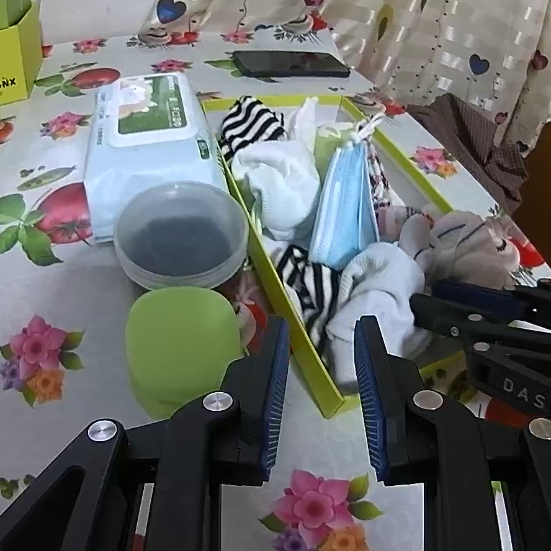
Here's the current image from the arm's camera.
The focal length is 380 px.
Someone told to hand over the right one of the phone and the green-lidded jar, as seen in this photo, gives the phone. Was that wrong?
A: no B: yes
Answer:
A
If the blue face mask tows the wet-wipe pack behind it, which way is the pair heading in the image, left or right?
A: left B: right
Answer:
B
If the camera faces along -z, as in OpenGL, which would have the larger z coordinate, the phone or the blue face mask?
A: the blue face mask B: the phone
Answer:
A
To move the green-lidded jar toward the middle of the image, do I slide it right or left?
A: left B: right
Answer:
B
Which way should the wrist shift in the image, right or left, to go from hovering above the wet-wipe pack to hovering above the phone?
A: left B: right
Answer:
B
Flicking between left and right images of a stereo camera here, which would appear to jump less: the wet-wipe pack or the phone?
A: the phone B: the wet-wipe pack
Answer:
A
